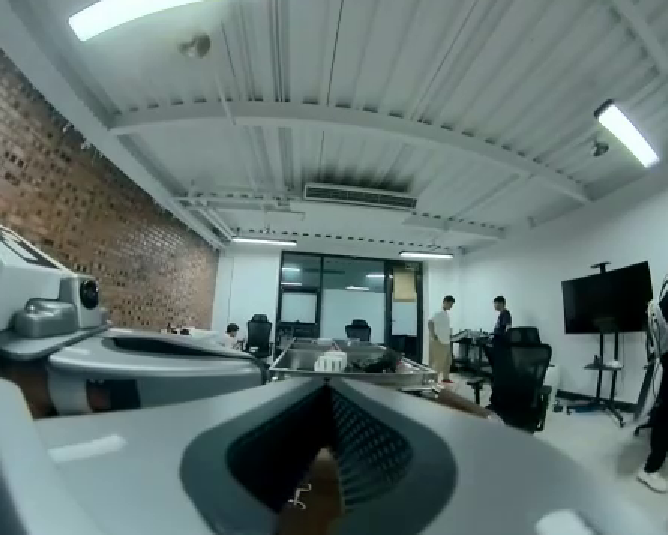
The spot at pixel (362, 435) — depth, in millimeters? 88 mm
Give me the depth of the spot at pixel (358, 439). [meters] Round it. 0.09 m
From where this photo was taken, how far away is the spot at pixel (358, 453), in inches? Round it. 4 in
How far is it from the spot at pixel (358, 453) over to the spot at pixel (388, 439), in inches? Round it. 1 in
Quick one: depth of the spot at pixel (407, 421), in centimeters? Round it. 8 cm
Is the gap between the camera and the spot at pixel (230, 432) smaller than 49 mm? No
